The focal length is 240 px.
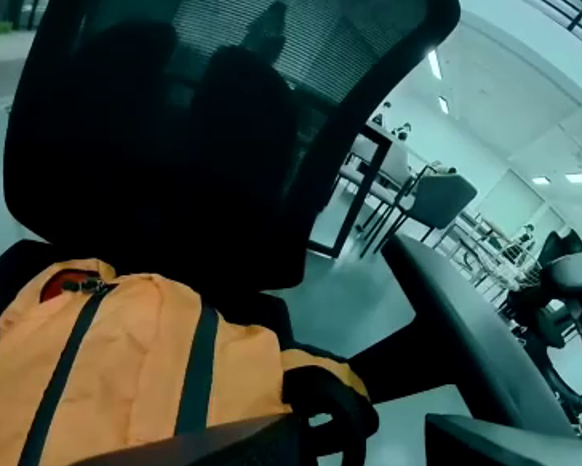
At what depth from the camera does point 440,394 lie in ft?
2.813

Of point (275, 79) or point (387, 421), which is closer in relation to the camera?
point (275, 79)

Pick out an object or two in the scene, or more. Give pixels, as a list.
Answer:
- bag (95, 365)

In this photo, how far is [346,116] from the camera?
31.0 centimetres

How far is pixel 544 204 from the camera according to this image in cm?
388.8

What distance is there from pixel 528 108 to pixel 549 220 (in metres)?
3.457

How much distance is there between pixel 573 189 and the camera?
2.776m

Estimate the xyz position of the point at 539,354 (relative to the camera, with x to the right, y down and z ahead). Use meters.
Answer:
(2.036, 0.926, 1.141)

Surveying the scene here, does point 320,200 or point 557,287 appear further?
point 320,200

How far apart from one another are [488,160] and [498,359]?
21.232 ft

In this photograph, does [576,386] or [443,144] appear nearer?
[576,386]

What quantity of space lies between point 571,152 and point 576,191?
143.3cm

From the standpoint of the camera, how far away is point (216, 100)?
28.9 centimetres

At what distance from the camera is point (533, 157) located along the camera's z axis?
335.6 cm

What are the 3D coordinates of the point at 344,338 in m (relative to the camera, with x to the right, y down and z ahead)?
(0.218, 0.455, 0.963)

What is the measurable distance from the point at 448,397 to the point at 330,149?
128.6 centimetres

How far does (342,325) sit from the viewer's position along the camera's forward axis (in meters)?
1.031

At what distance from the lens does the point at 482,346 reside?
96 mm
